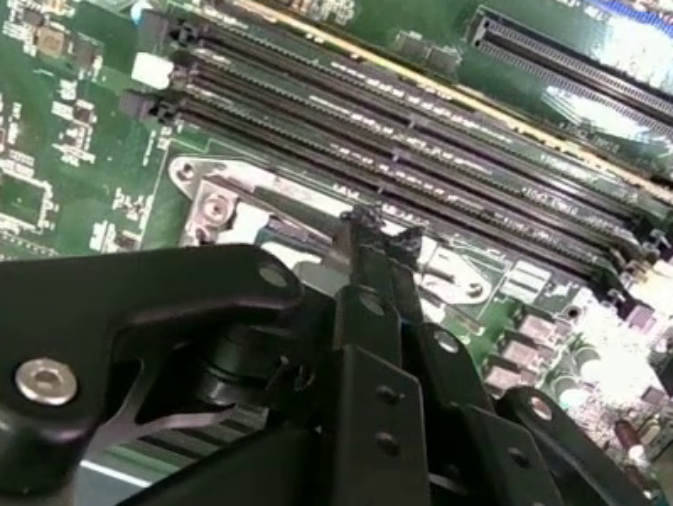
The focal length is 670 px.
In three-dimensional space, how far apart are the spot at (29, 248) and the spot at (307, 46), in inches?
4.3 inches
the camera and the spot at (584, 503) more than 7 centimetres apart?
yes
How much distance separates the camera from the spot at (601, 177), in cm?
18.8 centimetres
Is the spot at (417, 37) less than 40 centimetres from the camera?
yes
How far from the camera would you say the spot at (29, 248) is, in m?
0.211 metres
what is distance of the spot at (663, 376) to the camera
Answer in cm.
21.6 centimetres
